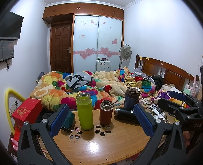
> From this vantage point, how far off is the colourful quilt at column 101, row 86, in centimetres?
I'd estimate 91.1 centimetres.
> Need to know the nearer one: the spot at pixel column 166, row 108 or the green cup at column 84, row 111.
The spot at pixel column 166, row 108 is in front.
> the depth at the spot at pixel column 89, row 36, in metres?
1.967 metres from the camera.
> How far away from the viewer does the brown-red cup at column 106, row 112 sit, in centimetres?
I'd estimate 32.2 centimetres.
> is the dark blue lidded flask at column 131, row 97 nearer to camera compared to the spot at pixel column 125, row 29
yes
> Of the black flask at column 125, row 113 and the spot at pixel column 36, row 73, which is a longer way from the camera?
The spot at pixel column 36, row 73, it's more distant.
